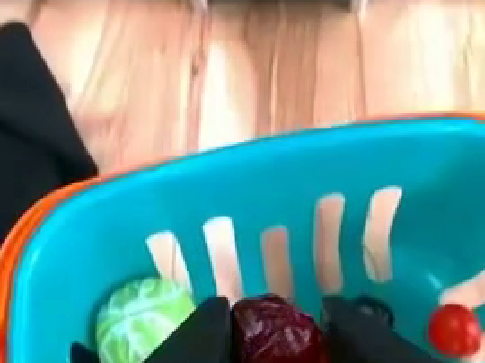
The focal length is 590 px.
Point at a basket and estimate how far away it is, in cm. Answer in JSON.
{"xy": [417, 211], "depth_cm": 27.8}
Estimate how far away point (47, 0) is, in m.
0.408
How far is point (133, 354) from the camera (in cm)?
25.8
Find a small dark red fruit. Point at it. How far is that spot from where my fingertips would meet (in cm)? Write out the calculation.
Where the fingertips would meet: pixel (284, 321), depth ≈ 10.9 cm
Small dark red fruit: pixel (453, 327), depth ≈ 27.4 cm
Forward = object depth - fingertip depth = 27.4 - 10.9 = 16.5 cm
Right of the fingertips ≈ 9.6 cm
Down from the fingertips ≈ 3.1 cm
Distance = sqrt(forward^2 + right^2 + down^2) = sqrt(16.5^2 + 9.6^2 + 3.1^2) = 19.3 cm
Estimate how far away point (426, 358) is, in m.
0.079
